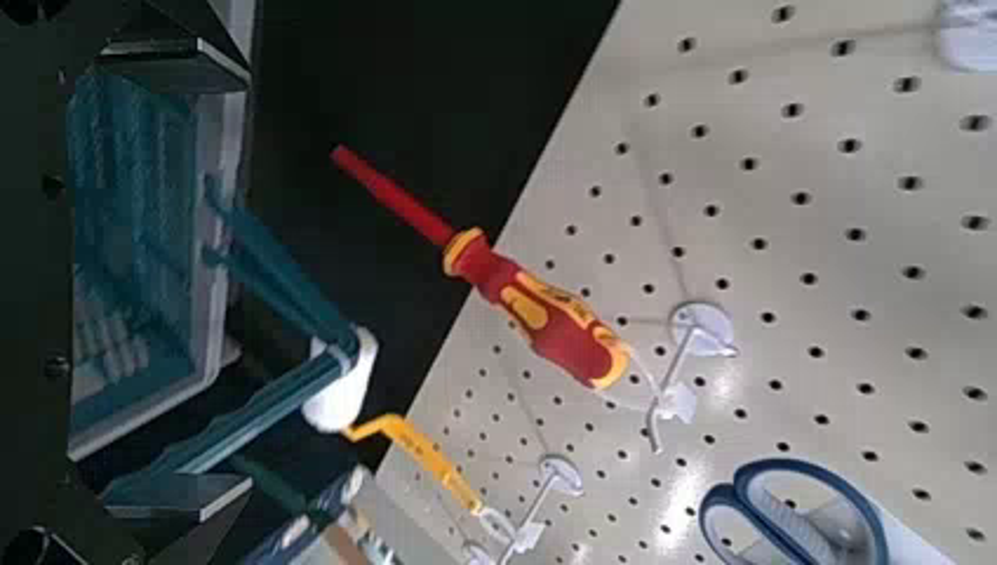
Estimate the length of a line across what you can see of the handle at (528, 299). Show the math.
Physical size ≈ 9.9 cm
Edge pixels: (457, 236), (618, 378)
Size in the image = √((618 − 457)² + (378 − 236)²) = 215 px
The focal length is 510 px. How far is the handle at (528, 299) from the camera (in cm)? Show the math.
Distance from the camera = focal length × physical size / size in the image = 510 × 9.9 / 215 = 23.5 cm
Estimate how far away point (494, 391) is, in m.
0.403
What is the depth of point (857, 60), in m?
0.213
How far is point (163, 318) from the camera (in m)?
0.374
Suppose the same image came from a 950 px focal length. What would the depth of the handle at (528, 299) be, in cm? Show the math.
Distance from the camera = focal length × physical size / size in the image = 950 × 9.9 / 215 = 43.7 cm
